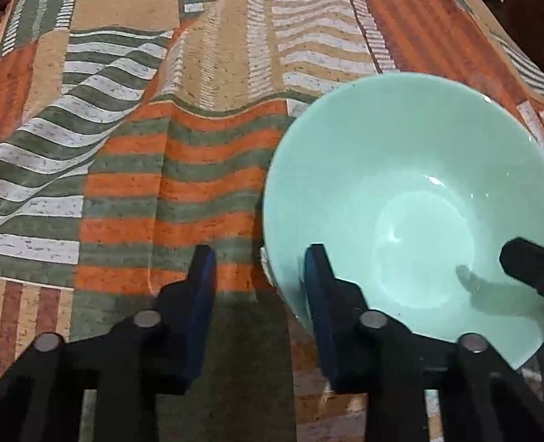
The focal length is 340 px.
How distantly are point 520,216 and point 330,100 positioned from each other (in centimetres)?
11.2

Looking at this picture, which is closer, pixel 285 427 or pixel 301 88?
pixel 285 427

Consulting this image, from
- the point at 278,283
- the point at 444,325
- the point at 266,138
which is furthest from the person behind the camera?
the point at 266,138

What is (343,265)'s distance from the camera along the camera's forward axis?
0.500 ft

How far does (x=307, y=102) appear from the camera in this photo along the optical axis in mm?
198

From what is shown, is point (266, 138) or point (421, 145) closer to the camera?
point (421, 145)

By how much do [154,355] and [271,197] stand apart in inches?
2.80

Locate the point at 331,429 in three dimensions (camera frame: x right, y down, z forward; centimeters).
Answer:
(2.6, 9.2, 12.7)

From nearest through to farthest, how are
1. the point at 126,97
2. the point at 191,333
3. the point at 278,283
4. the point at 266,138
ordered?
the point at 191,333 → the point at 278,283 → the point at 266,138 → the point at 126,97

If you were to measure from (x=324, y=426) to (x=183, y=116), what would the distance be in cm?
17.8

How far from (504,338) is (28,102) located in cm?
35.0

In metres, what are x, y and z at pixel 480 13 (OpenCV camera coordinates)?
(0.288, -0.265, 0.332)

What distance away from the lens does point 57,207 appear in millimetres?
158

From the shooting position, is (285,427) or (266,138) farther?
(266,138)

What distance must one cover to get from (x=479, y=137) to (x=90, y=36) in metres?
0.324

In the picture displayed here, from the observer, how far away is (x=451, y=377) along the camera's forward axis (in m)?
0.070

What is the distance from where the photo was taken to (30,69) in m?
0.227

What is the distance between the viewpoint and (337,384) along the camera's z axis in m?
0.072

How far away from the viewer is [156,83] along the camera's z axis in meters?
0.210

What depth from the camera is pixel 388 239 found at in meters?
0.164

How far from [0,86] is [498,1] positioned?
2446 millimetres

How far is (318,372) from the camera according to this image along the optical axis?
13.8 centimetres

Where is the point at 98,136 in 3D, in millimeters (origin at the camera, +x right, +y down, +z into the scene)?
(-117, -53, 203)
